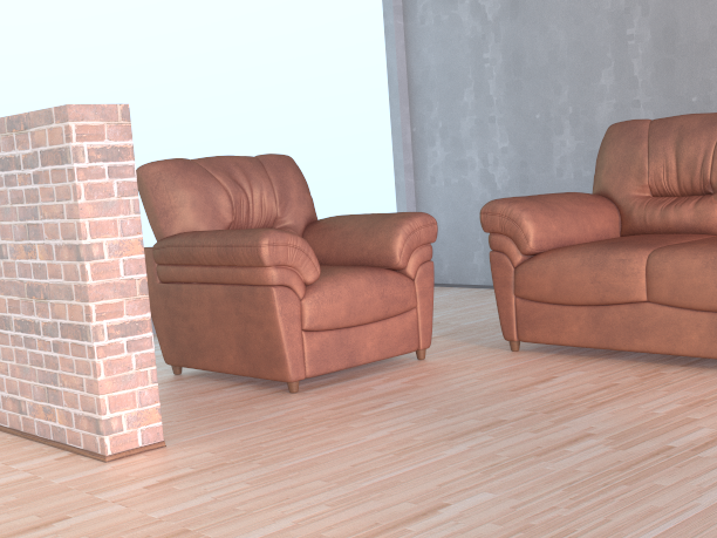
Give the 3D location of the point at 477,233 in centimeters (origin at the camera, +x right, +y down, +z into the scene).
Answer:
(78, -23, 678)

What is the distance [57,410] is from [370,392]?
44.1 inches

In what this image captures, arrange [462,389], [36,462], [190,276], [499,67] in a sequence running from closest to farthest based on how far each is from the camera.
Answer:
[36,462] → [462,389] → [190,276] → [499,67]

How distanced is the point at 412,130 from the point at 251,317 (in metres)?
3.44

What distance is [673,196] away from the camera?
458 cm

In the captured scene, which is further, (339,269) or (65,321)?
(339,269)

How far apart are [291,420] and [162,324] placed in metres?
1.14

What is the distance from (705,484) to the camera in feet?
8.09

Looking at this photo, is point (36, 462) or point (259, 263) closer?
point (36, 462)

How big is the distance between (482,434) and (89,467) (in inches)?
46.1

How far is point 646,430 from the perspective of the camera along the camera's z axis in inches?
118

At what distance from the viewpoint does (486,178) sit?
6.66 m

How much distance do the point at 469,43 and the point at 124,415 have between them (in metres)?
4.19

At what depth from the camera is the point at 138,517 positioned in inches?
101

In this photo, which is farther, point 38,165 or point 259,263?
point 259,263

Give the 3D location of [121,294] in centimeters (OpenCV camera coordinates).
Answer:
(-71, 8, 315)

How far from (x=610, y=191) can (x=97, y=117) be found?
254cm

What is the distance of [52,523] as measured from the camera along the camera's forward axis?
258cm

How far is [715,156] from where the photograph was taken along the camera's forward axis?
4.38 meters

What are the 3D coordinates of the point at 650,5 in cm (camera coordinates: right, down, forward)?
(159, -144, 567)

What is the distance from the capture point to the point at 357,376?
13.6 feet

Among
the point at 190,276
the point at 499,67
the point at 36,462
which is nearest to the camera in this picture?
the point at 36,462

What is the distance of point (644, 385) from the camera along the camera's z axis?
3.59 metres
